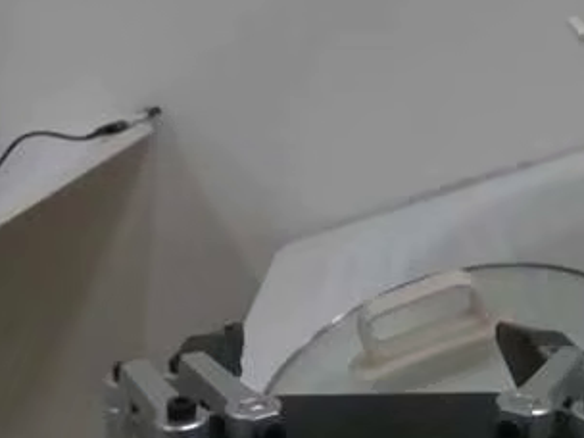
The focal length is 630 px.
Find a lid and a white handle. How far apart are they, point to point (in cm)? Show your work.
Lid: at (412, 342), depth ≈ 43.5 cm
White handle: at (458, 329), depth ≈ 43.2 cm
Offset across the image ≈ 3.3 cm
Depth offset = 43.5 − 43.2 = 0.3 cm
Straight-line distance = √(offset across the image² + depth offset²) = √(3.3² + 0.3²) = 3.3 cm
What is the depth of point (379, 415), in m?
0.173
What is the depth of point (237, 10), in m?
0.737
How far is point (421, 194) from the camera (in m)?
0.785
